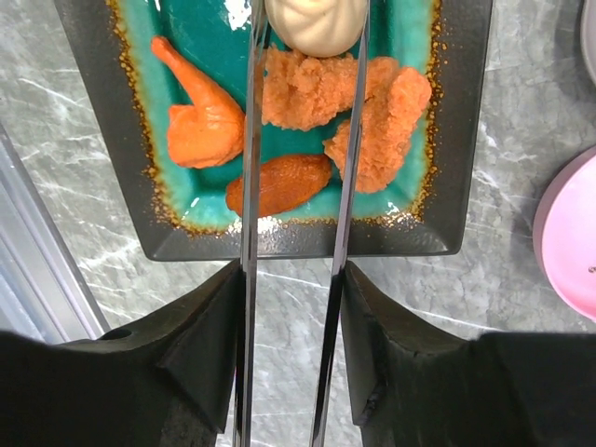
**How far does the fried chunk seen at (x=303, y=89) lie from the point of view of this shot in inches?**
6.6 in

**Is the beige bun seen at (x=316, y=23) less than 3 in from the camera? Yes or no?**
no

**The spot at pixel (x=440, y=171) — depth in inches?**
8.1 in

